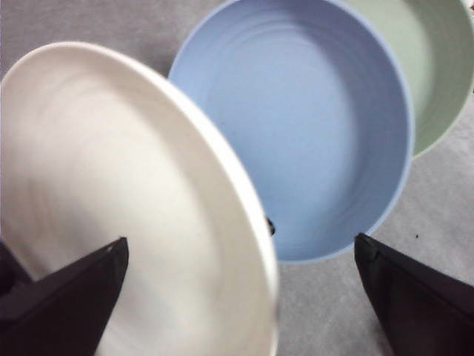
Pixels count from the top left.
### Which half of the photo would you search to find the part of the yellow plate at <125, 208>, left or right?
left

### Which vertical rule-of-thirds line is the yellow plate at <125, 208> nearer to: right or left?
left

